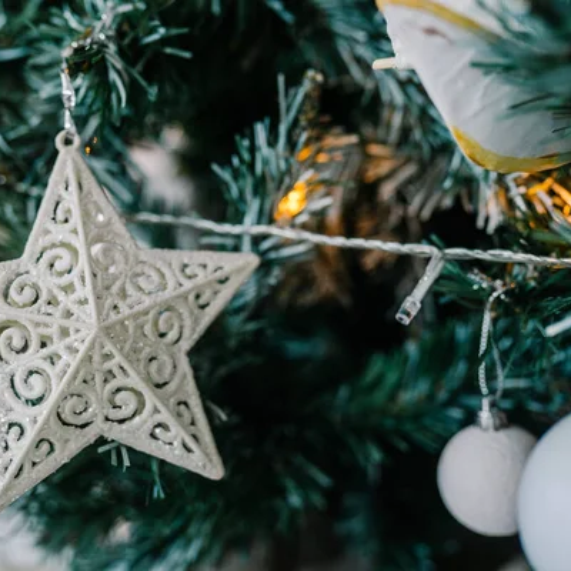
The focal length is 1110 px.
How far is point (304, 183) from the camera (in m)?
0.361
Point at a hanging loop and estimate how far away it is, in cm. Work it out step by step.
Location: (67, 100)
Endpoints: (63, 52), (72, 142)
Span in the image = sqrt((72 - 63)^2 + (142 - 52)^2) = 90 px
Real span ≈ 2.7 cm
Distance = focal length * real span / span in the image = 1110 * 2.7 / 90 = 33.3 cm
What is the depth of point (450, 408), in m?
0.385
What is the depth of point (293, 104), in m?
0.358
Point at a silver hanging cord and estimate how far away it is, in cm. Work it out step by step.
Location: (487, 337)
Endpoints: (490, 428), (497, 281)
Span in the image = sqrt((497 - 490)^2 + (428 - 281)^2) = 147 px
Real span ≈ 4.2 cm
Distance = focal length * real span / span in the image = 1110 * 4.2 / 147 = 31.7 cm
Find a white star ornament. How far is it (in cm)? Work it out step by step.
Location: (84, 337)
Endpoints: (73, 137), (90, 443)
Span in the image = sqrt((90 - 73)^2 + (443 - 137)^2) = 306 px
Real span ≈ 8.8 cm
Distance = focal length * real span / span in the image = 1110 * 8.8 / 306 = 31.9 cm
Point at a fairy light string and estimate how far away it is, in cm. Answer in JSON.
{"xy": [367, 243], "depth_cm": 33.1}
